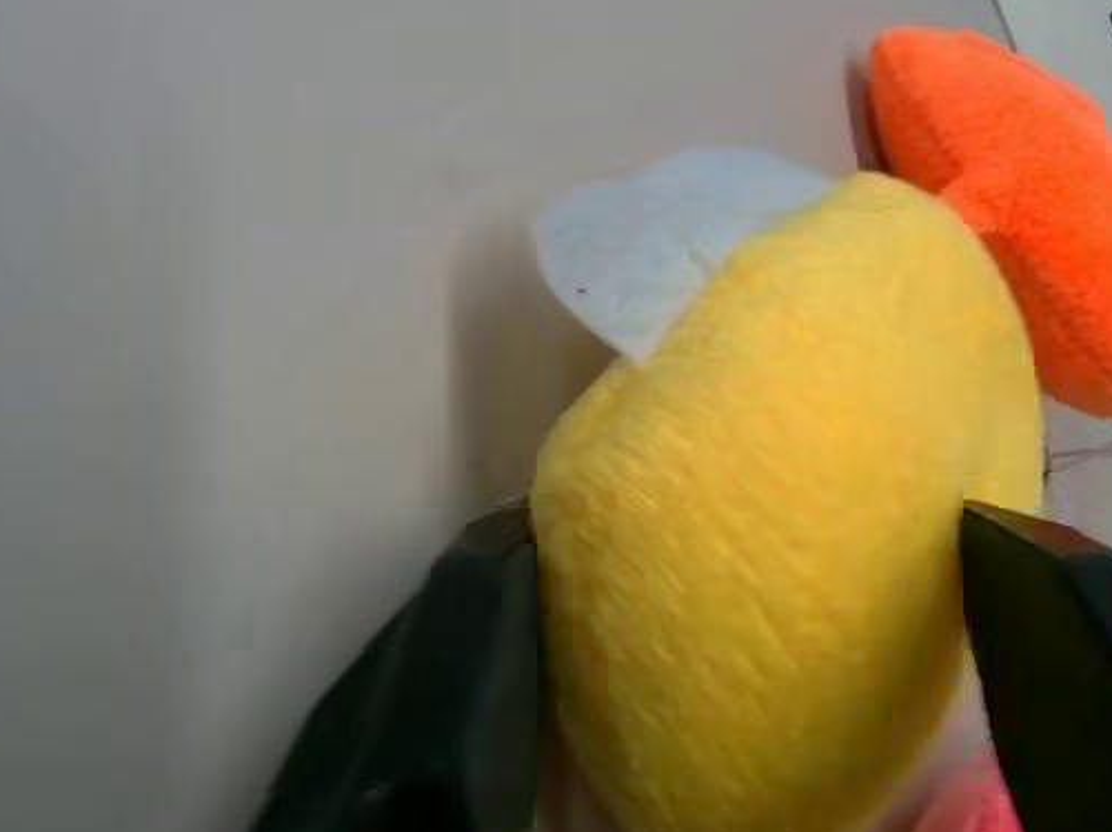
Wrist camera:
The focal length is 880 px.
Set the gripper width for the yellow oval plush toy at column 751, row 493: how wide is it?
~5 centimetres

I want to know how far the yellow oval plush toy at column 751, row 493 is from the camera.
~8 centimetres

